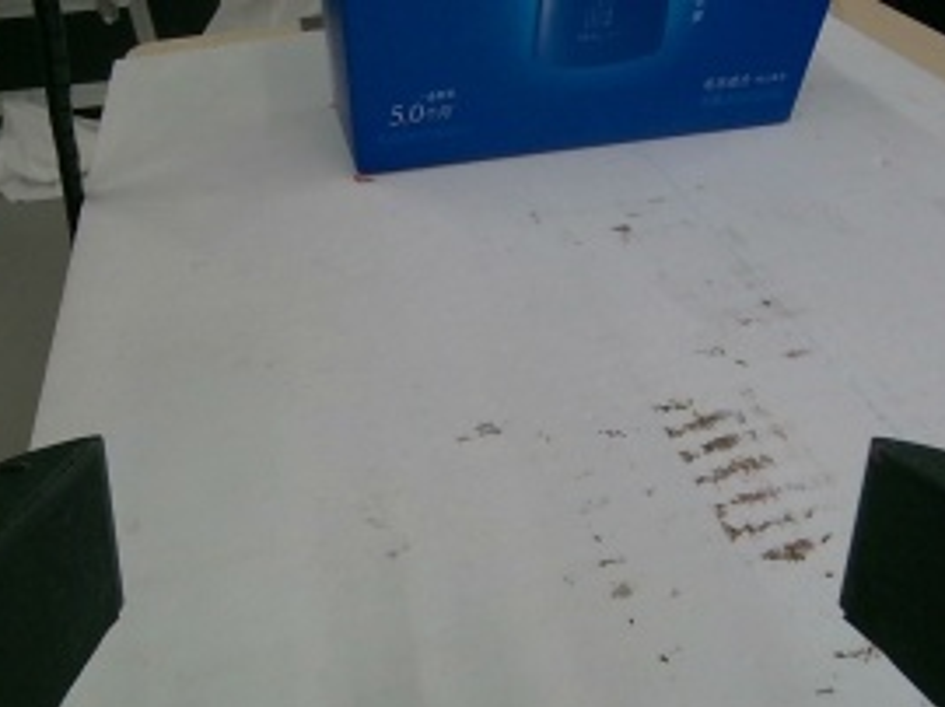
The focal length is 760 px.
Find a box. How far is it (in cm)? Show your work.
Location: (488, 78)
Edge pixels: (337, 85), (799, 85)
Size in pixels = 799 - 337 = 462 px
Physical size: about 24.8 cm
Distance = focal length * physical size / size in pixels = 760 * 24.8 / 462 = 40.8 cm
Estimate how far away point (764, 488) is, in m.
0.246
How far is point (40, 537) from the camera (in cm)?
7.5
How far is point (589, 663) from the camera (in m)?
0.208
